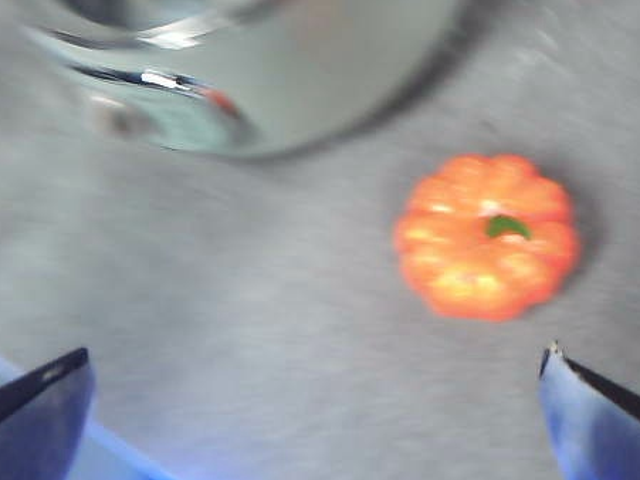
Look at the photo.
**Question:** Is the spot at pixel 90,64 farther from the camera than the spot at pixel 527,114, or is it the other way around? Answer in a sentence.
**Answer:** It would be the spot at pixel 527,114.

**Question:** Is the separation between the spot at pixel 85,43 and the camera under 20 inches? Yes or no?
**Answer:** yes

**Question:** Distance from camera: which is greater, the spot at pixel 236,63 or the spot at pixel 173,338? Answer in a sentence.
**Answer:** The more distant is the spot at pixel 173,338.

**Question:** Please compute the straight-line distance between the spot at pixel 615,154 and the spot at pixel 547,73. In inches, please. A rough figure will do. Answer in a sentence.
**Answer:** I get 2 inches.

